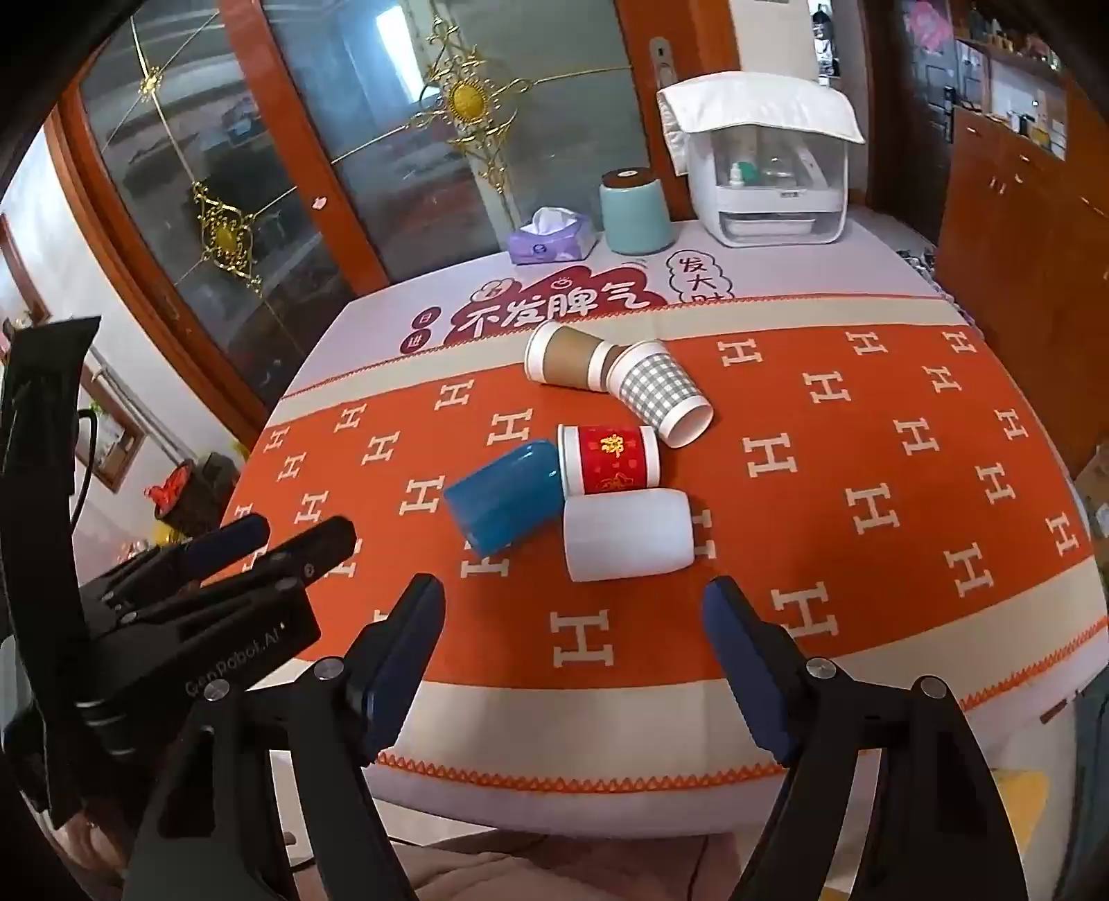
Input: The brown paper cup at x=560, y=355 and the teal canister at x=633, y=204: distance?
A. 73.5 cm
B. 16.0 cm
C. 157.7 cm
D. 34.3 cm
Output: D.
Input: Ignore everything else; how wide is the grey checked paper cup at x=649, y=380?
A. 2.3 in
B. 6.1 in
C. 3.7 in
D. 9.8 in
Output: A.
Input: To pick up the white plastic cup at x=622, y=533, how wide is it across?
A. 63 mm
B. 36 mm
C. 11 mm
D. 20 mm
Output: A.
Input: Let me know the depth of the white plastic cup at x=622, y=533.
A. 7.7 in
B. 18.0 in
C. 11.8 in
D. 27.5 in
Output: C.
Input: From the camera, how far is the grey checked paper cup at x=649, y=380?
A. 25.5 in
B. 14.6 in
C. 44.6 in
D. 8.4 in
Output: B.
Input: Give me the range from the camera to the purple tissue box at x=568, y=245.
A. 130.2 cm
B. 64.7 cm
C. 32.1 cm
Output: B.
